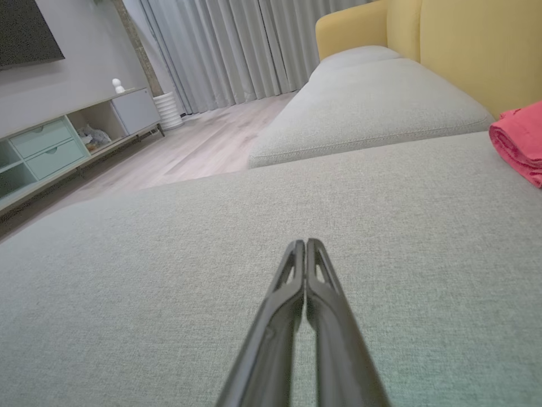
Prompt: Do you have the low media cabinet in sight? True or false?
Response: true

